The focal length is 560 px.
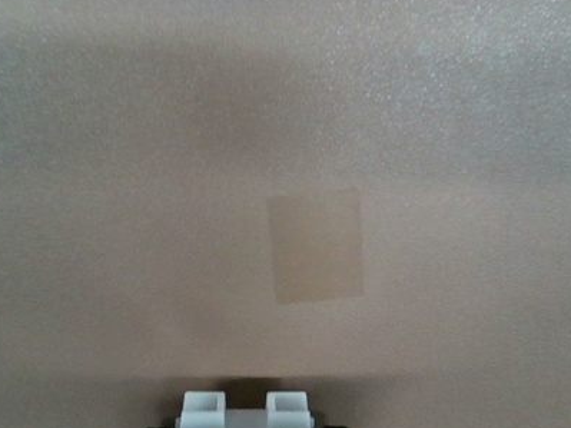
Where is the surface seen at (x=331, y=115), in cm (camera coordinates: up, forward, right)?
(2.4, 13.8, 1.1)

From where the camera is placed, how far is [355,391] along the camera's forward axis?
0.156 meters

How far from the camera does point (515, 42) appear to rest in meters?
0.138

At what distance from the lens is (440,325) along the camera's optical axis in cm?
15.4

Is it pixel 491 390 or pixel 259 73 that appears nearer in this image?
pixel 259 73

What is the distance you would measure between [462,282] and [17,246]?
118 millimetres

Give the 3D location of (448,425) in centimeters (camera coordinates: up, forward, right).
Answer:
(-6.3, 16.2, 4.9)

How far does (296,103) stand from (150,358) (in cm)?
7.8

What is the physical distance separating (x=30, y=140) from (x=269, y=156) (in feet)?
0.189

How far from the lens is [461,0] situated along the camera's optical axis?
13.5cm

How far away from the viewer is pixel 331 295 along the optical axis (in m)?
0.149

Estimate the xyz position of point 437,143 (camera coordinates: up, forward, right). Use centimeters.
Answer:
(1.8, 14.2, 3.8)

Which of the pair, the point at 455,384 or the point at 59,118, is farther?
the point at 455,384

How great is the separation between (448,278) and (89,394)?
104 mm

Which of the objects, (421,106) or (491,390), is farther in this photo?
(491,390)

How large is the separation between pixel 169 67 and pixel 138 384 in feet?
0.277

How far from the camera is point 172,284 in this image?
145 mm

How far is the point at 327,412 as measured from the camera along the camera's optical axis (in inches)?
6.20

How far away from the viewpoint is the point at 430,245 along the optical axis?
0.148 metres

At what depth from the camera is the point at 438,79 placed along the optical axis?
0.455ft

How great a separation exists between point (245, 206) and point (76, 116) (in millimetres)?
46
